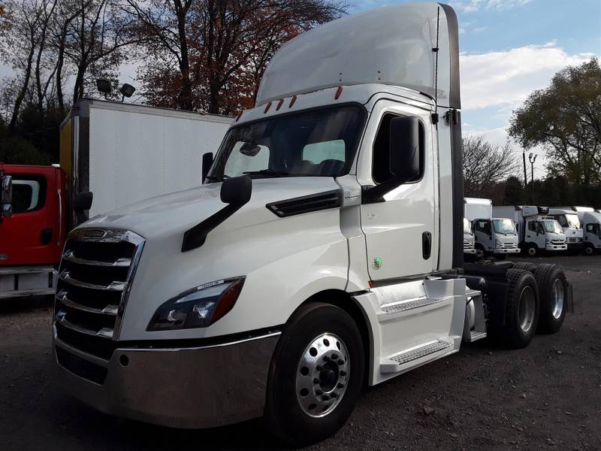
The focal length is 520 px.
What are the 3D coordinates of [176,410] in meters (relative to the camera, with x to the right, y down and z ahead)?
(-0.74, 1.11, 3.13)

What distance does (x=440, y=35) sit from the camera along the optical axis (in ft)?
17.0

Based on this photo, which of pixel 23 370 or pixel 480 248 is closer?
pixel 23 370

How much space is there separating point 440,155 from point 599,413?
8.57 feet

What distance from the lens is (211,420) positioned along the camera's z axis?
3176 mm

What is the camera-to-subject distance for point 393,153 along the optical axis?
160 inches

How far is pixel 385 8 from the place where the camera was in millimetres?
5496

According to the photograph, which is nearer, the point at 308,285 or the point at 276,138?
the point at 308,285

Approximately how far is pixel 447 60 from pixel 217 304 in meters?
3.53

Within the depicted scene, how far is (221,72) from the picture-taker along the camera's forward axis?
21203mm

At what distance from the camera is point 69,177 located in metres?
9.16

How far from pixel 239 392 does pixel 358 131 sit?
2234 millimetres

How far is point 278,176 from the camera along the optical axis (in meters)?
4.39

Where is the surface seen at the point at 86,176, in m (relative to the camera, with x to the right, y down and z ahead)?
(-3.58, -0.82, 8.74)

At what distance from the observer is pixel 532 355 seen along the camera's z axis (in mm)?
6164

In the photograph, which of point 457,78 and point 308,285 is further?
point 457,78

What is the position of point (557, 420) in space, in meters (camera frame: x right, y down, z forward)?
(2.06, 1.57, 4.20)

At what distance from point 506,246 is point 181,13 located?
17.9 m

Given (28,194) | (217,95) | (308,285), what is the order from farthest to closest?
(217,95)
(28,194)
(308,285)

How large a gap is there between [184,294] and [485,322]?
405 cm

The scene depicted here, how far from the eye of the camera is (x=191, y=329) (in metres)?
3.11

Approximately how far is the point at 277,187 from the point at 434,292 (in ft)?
6.13

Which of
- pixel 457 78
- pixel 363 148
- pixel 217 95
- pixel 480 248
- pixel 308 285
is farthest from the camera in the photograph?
pixel 480 248
